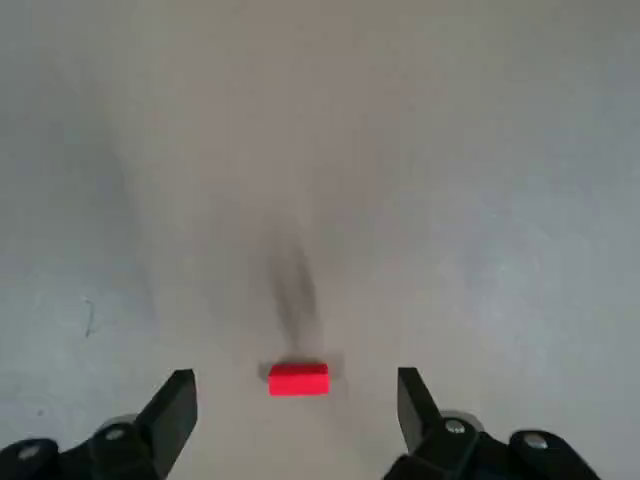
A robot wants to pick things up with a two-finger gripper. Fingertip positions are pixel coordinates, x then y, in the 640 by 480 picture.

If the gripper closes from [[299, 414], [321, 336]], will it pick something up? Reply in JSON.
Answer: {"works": true}

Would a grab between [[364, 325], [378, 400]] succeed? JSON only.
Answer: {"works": false, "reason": "misses"}

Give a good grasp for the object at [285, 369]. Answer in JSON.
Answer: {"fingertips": [[298, 346], [300, 403]]}

